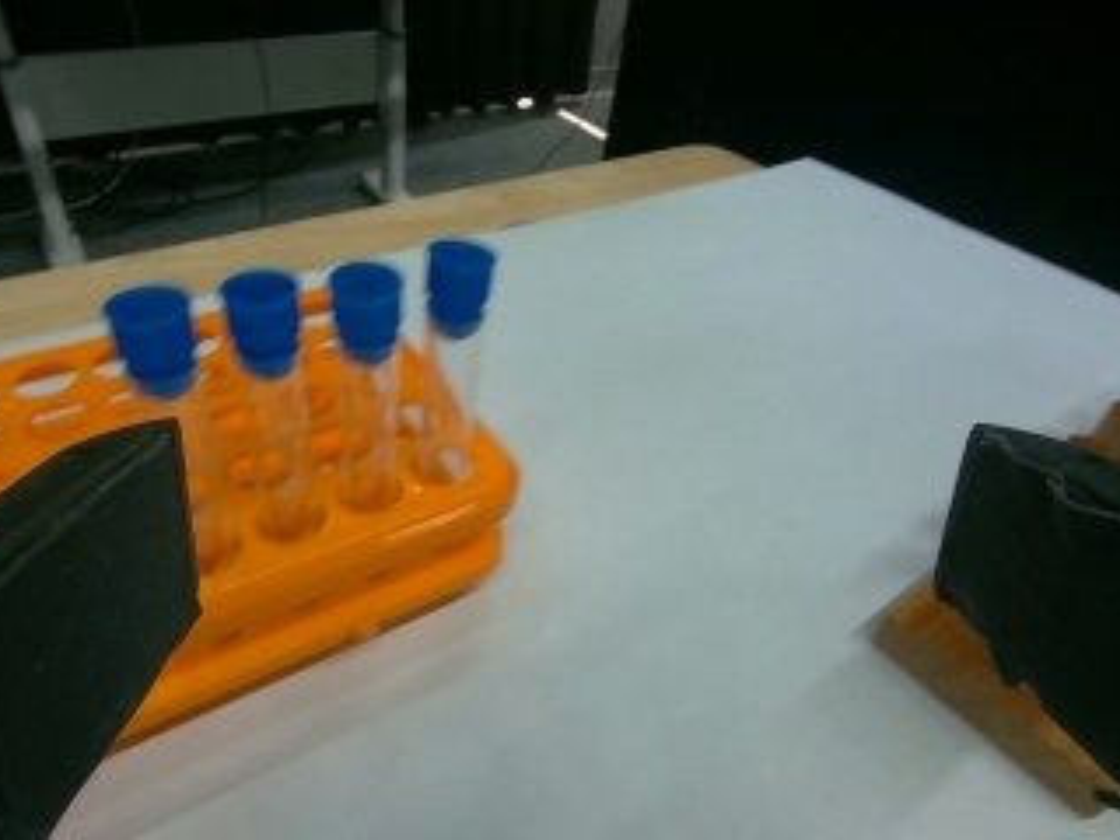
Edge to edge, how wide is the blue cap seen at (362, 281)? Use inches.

Approx. 0.5 inches.

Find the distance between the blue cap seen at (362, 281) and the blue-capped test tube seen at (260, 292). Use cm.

Approx. 2.1 centimetres.

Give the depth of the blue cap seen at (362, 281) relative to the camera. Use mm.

Approx. 162 millimetres.

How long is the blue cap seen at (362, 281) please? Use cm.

Approx. 2.1 centimetres.

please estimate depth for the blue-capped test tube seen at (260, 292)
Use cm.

Approx. 15.8 centimetres.

